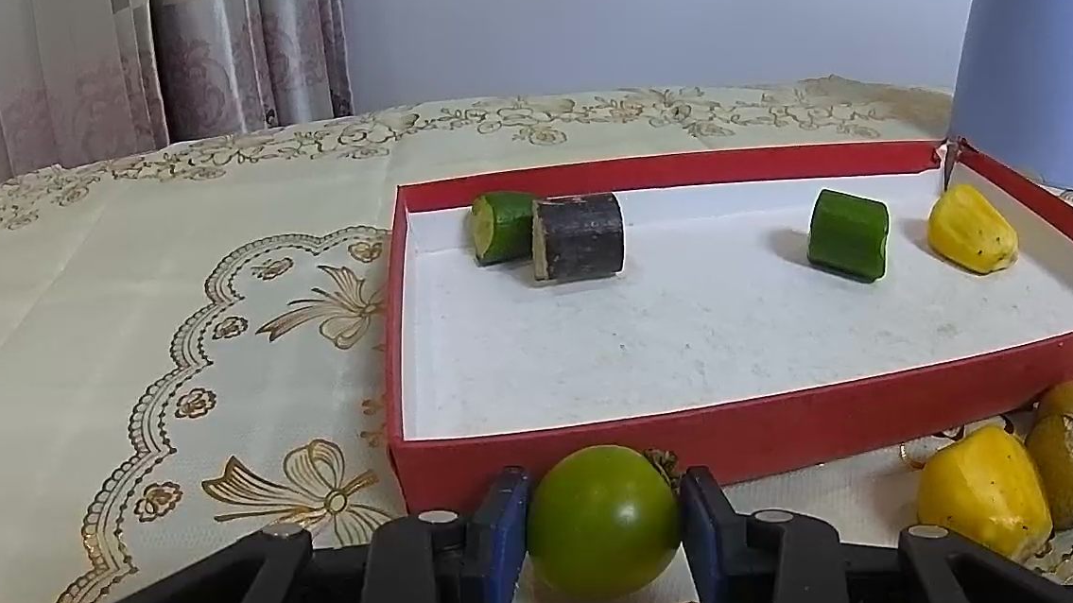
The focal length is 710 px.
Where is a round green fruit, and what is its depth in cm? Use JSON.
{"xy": [602, 519], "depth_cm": 13.0}
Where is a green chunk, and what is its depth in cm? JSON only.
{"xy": [849, 229], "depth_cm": 29.1}
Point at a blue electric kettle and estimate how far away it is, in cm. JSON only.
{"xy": [1054, 93], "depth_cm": 40.6}
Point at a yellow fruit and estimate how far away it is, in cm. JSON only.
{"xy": [980, 489], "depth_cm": 16.8}
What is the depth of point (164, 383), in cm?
24.2
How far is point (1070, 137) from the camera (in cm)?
41.3
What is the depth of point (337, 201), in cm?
38.3
